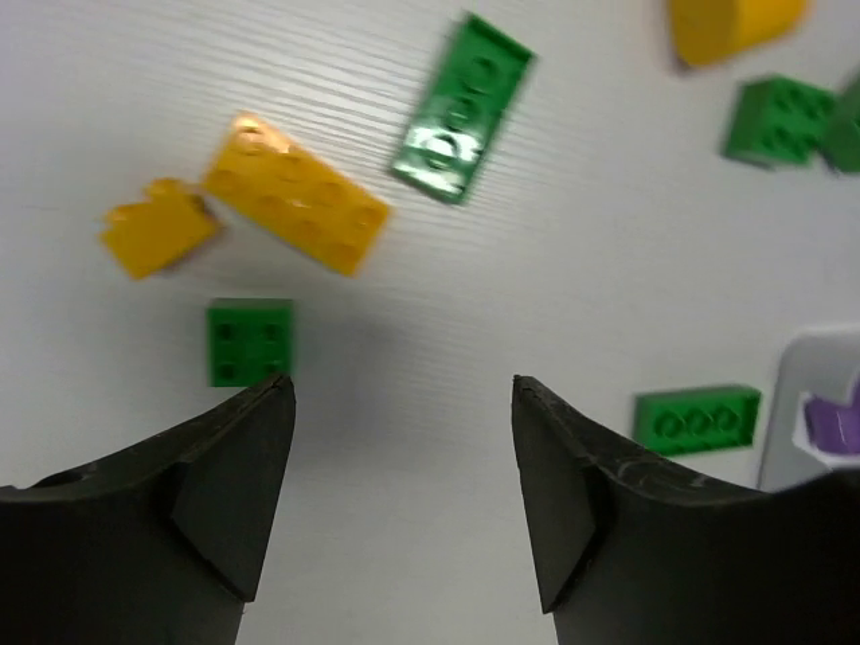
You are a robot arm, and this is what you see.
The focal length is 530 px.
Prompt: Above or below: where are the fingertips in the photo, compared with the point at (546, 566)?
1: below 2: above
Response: 2

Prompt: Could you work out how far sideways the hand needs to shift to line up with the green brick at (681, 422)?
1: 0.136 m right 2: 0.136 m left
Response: 1

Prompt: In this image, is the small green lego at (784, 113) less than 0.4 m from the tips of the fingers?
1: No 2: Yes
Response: 2

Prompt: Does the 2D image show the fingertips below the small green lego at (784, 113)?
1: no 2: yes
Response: 2

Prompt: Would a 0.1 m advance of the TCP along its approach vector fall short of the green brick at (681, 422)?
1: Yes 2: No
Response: 2

